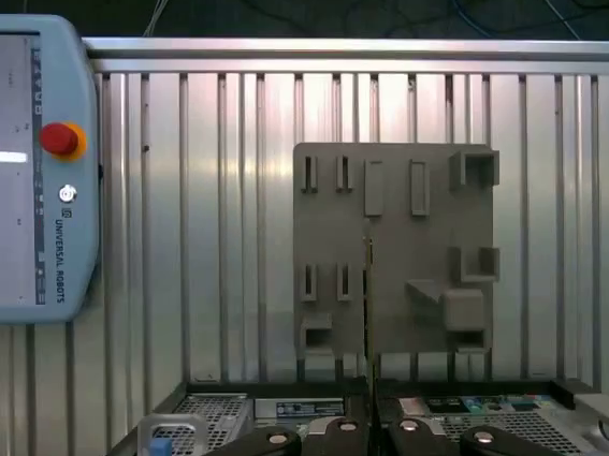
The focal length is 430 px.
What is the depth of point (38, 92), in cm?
40.3
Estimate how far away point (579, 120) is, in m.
0.453
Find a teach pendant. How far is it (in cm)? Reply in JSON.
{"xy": [43, 163], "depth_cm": 40.1}
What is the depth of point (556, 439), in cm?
34.1
